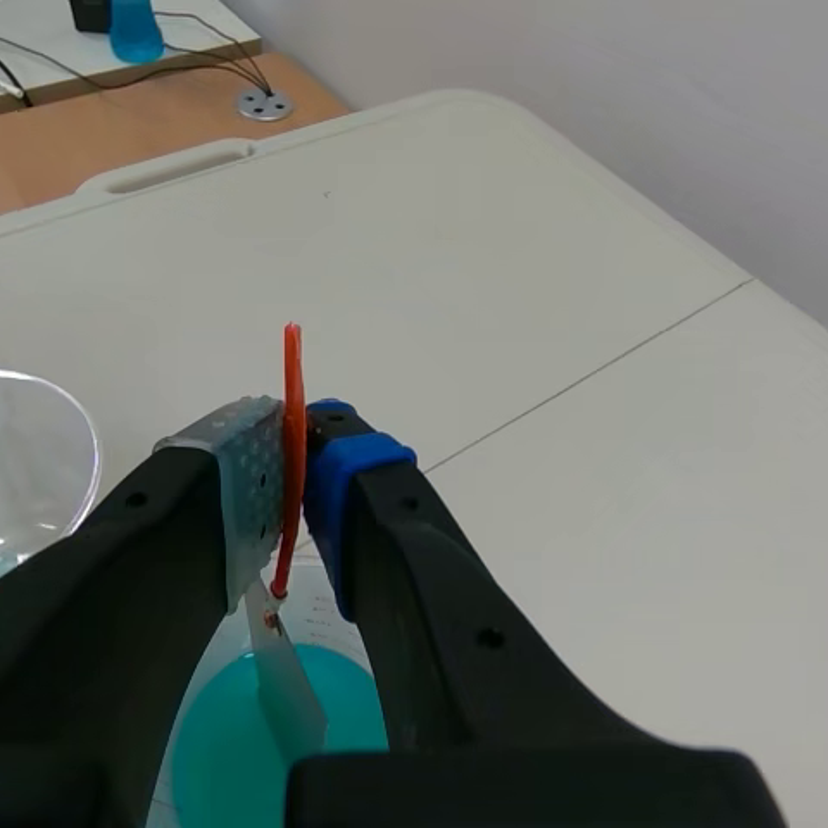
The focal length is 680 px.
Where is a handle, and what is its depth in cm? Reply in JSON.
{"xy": [178, 164], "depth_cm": 45.6}
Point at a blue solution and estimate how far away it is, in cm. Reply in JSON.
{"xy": [135, 33], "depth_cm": 88.8}
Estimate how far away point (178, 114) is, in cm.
85.4
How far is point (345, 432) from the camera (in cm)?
11.4
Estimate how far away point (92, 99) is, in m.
0.858
